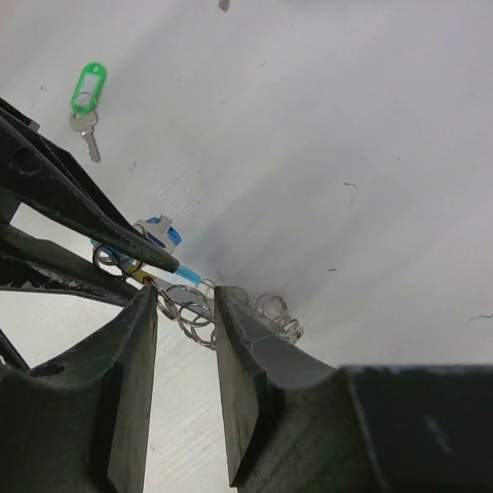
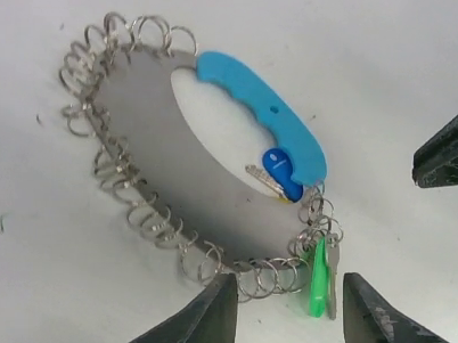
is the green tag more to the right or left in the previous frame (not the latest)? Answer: left
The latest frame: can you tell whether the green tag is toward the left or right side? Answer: right
